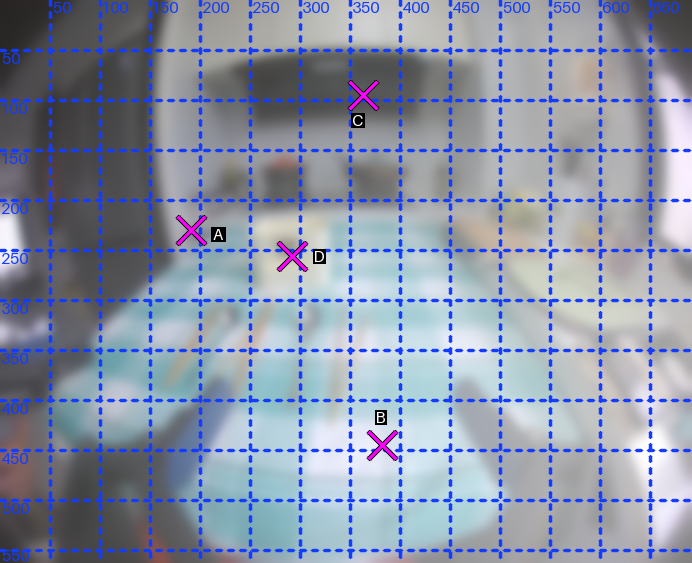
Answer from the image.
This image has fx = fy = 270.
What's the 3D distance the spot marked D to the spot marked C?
107.2 cm

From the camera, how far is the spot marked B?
24.4 cm

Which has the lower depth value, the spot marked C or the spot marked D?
the spot marked D

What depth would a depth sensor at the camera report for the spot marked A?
96.1 cm

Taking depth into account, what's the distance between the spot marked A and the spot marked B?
107.5 cm

